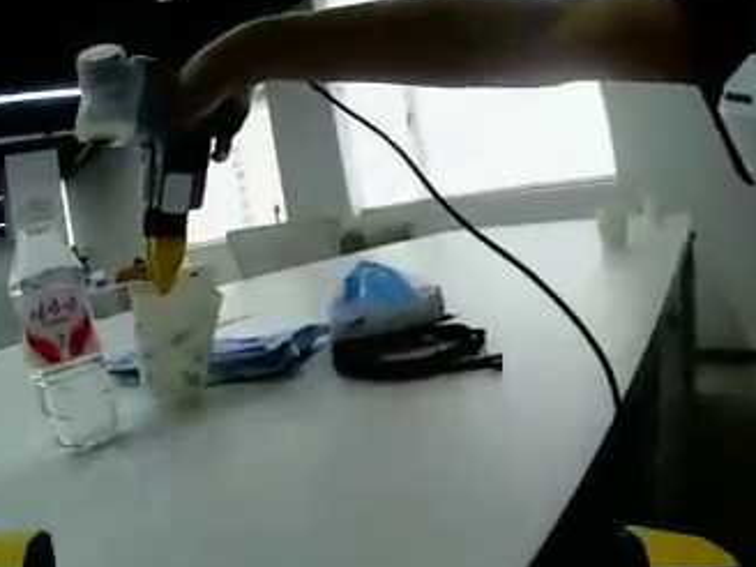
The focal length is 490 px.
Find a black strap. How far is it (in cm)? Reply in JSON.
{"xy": [404, 360], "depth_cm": 34.9}
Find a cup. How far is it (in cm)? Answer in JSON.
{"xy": [174, 323], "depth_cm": 34.9}
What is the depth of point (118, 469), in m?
0.266
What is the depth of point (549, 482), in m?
0.186
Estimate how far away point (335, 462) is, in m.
0.245
